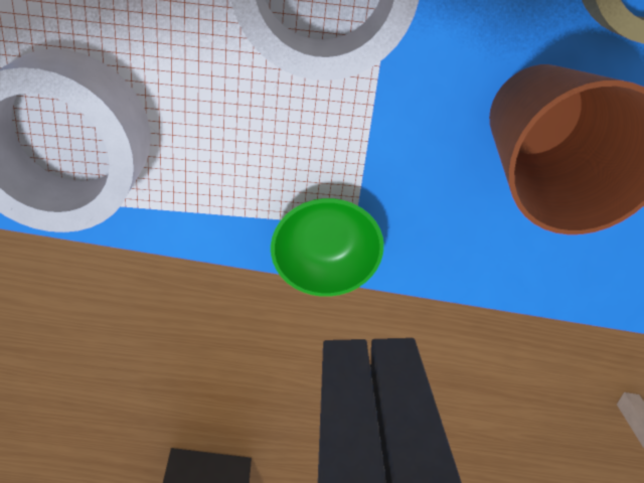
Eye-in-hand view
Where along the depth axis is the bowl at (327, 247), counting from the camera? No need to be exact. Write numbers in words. Forty-five centimetres.
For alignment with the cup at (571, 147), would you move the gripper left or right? Right.
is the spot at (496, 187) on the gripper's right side Yes.
